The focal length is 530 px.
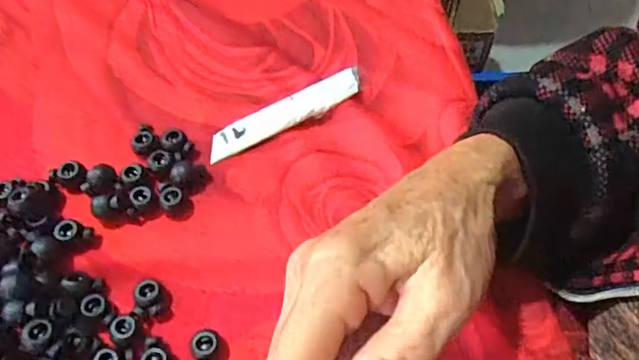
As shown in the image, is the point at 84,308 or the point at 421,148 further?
the point at 421,148

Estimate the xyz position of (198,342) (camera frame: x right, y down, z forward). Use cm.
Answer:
(-5.8, 7.8, 25.7)

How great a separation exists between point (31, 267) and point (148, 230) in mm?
58

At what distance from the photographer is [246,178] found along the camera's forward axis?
0.30 metres

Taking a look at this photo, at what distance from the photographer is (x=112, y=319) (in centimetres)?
26.2

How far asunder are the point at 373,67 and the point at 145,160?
0.503ft

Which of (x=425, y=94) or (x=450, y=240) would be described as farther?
(x=425, y=94)

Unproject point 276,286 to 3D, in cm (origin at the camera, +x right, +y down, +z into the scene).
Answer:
(-2.2, 5.6, 27.8)

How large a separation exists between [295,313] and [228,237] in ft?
0.39

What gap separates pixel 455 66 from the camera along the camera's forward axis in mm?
348

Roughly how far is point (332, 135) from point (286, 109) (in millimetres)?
33

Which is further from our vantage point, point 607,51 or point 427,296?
point 607,51

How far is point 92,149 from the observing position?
318mm

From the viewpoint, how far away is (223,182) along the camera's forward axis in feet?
1.00

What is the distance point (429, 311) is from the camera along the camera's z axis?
17.4 cm

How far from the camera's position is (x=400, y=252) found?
0.600 ft

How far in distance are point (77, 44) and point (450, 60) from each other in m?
0.25

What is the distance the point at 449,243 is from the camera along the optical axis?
0.18 meters

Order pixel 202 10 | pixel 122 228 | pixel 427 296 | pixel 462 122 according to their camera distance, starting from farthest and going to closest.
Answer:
1. pixel 202 10
2. pixel 462 122
3. pixel 122 228
4. pixel 427 296

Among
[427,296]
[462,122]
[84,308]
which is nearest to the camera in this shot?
[427,296]

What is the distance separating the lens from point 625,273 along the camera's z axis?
23.7 centimetres

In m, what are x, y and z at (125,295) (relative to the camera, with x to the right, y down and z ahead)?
(-0.101, 0.060, 0.277)

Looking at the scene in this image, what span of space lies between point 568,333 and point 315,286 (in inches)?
6.84
